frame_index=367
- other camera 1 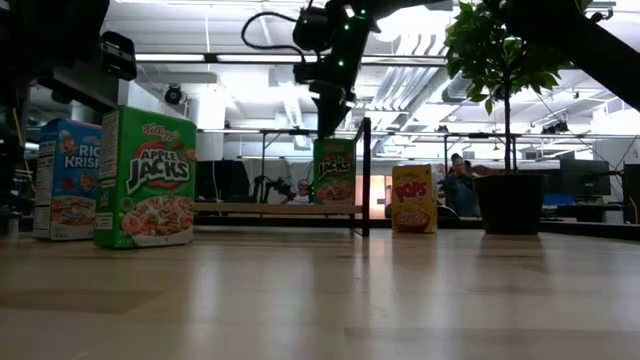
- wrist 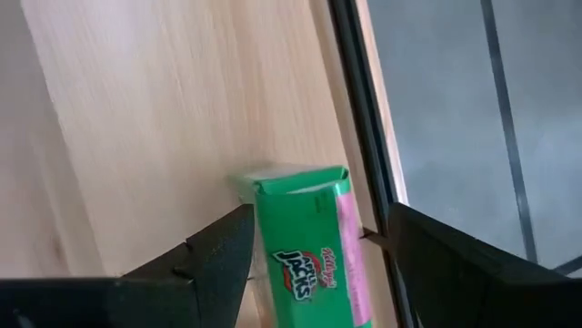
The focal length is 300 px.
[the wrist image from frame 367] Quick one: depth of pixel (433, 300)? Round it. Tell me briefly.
Pixel (433, 300) sits 8 cm from the camera.

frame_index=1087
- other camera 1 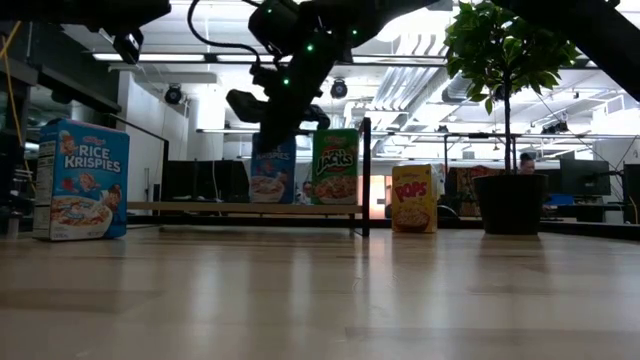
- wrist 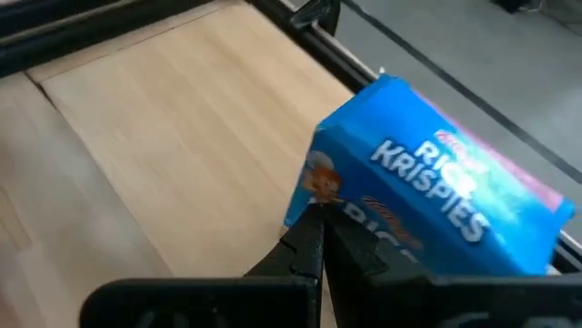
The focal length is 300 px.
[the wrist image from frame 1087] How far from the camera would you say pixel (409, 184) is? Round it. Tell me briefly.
Measured from the camera, pixel (409, 184) is 8 cm away.

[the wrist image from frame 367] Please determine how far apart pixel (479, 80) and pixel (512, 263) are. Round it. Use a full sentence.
Measured in 3D, the distance from pixel (479, 80) to pixel (512, 263) is 173 cm.

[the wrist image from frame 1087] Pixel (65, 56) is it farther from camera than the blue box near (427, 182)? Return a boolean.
True

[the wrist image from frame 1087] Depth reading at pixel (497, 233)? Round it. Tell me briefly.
The camera sees pixel (497, 233) at a depth of 8 cm.

